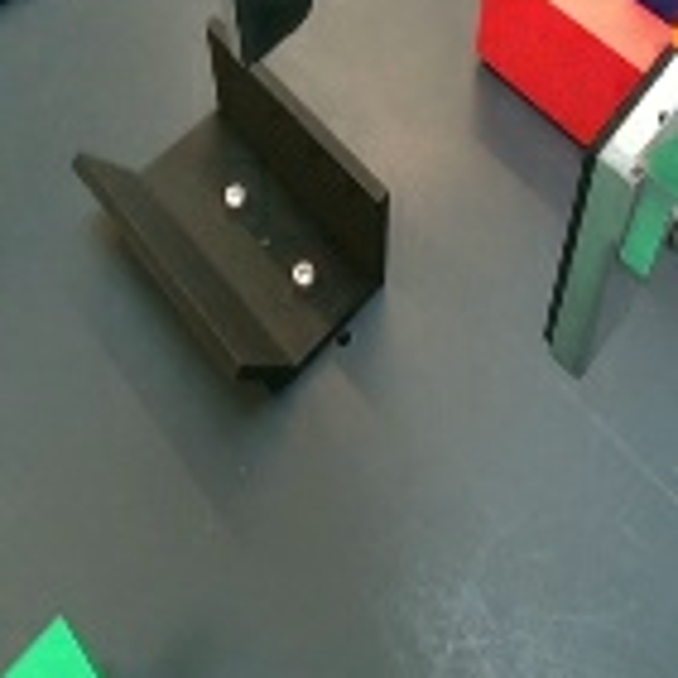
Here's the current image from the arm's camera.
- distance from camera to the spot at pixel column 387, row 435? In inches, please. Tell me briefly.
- Roughly 12.8 inches from the viewpoint.
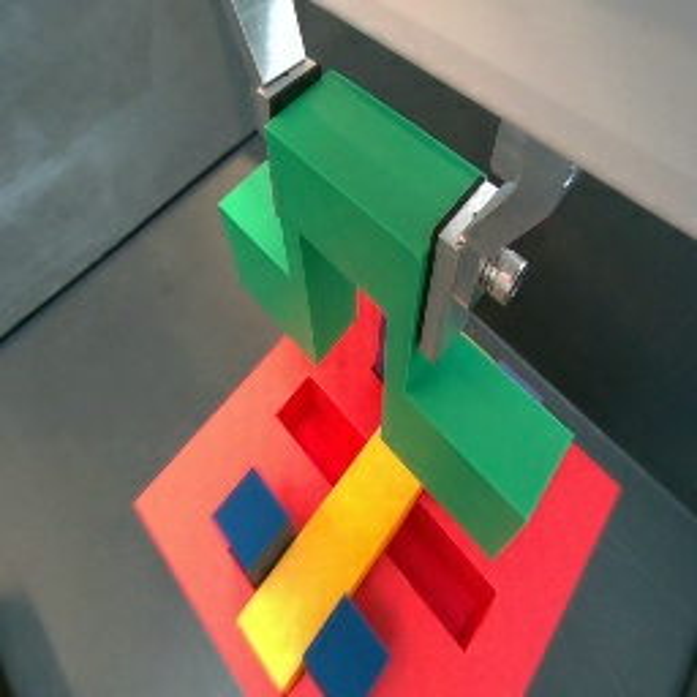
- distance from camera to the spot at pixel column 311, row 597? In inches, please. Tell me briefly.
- Roughly 9.0 inches from the viewpoint.
